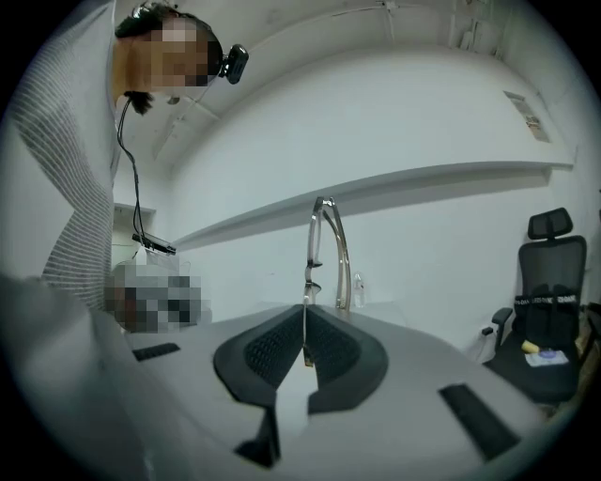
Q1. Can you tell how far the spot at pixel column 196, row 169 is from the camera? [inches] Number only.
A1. 73.2

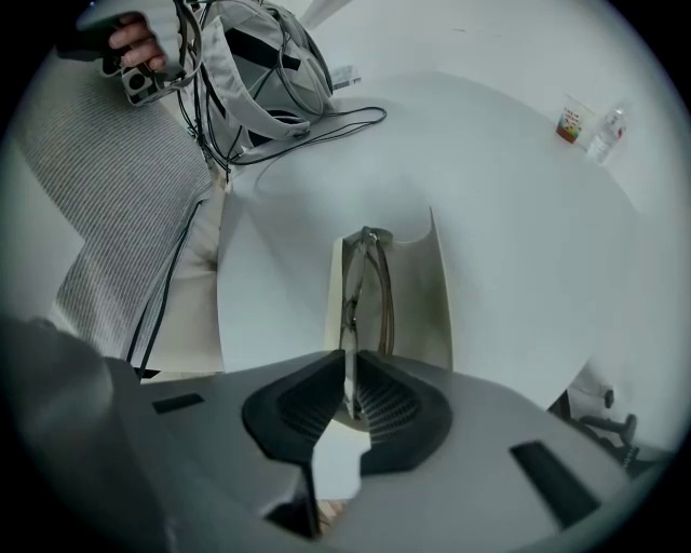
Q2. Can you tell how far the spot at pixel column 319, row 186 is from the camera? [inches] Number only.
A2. 9.1

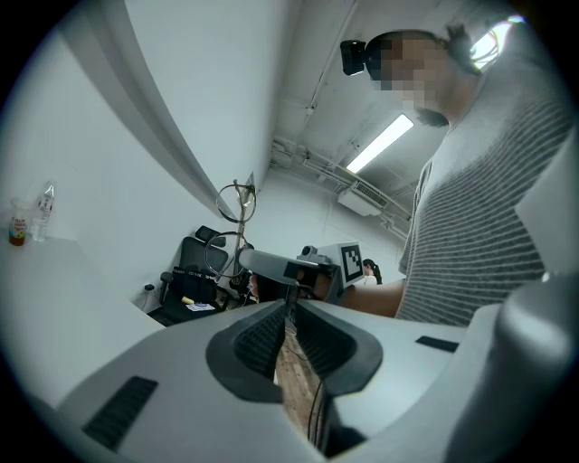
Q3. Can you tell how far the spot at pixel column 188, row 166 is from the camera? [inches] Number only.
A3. 36.5

